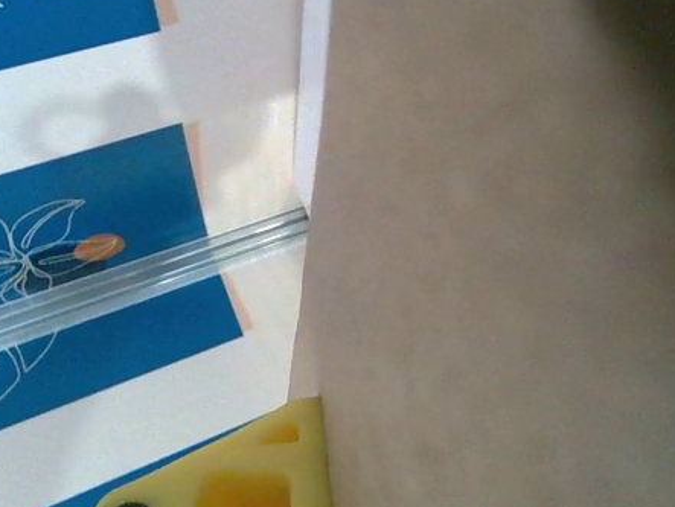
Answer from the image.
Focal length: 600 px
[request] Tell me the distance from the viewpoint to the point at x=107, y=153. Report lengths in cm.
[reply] 60.5 cm
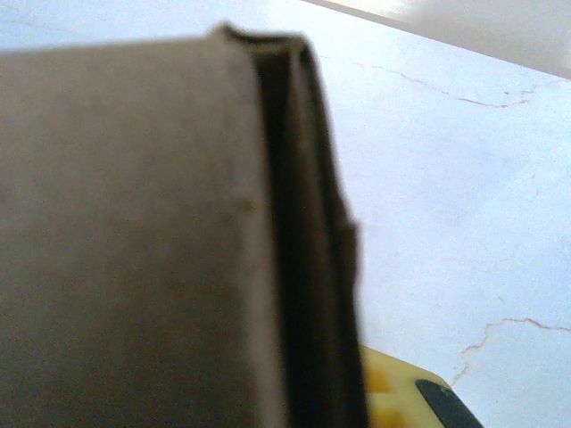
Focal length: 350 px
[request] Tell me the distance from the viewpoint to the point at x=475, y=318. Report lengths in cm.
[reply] 18.9 cm
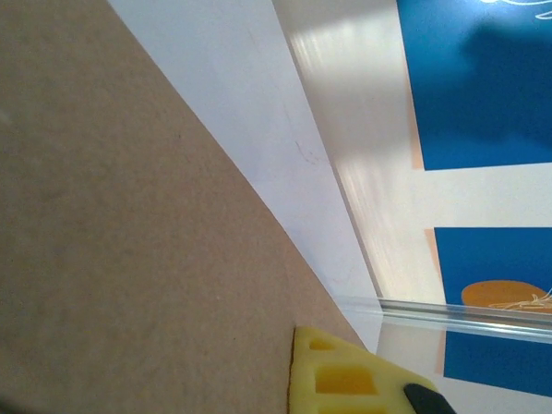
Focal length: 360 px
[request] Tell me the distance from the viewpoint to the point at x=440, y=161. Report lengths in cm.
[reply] 50.0 cm
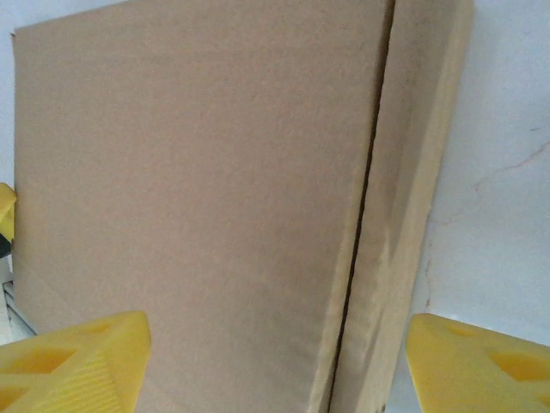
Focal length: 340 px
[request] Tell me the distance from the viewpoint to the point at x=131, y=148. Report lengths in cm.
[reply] 16.9 cm
